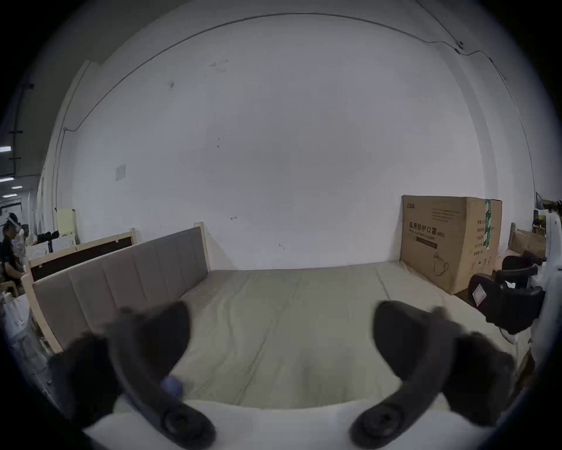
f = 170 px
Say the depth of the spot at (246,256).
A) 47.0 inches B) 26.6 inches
A)
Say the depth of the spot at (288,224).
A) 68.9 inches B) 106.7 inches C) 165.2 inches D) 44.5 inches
D)
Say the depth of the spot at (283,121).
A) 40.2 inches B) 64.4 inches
A)
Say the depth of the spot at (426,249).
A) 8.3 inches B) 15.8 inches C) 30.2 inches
C)
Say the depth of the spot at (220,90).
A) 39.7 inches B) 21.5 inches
A)
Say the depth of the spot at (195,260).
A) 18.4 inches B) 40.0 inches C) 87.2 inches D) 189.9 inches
B)
